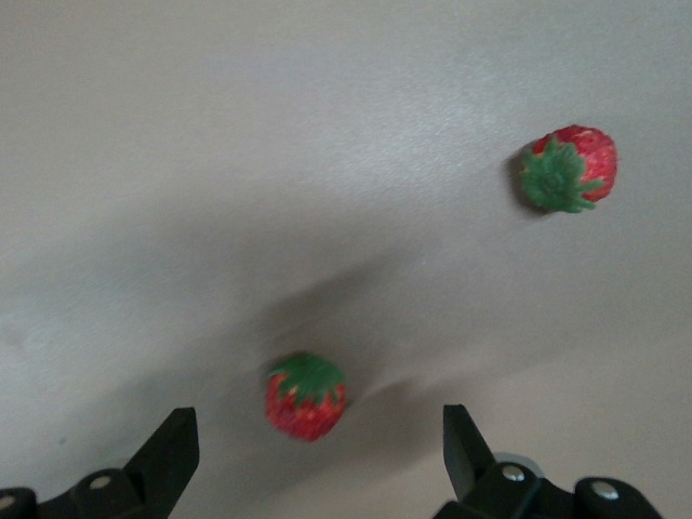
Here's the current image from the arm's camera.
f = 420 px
How far is the spot at pixel x=102, y=358 from where the picture was taken? Reply in plain English. Roughly 17.4 cm.
From where this photo was taken, how far away is the spot at pixel x=335, y=224? Reply in plain English. Close to 17.0 cm.
Please report the distance between the lens and the spot at pixel x=655, y=382. Reply in plain English. The camera is 18.4 cm from the spot at pixel x=655, y=382.
what is distance of the spot at pixel x=391, y=260 to the camera
Reply in plain English. The camera is 17.3 cm from the spot at pixel x=391, y=260.
How far from the spot at pixel x=102, y=358 is the spot at pixel x=575, y=261? Reply in plain English. Around 20.4 cm, point to point.
What distance separates the spot at pixel x=655, y=382 from the spot at pixel x=335, y=224? Reply in plain English. Around 15.8 cm.
I want to know how far the spot at pixel x=500, y=77 is from the camera. Reply in plain English. The depth is 16.5 cm.
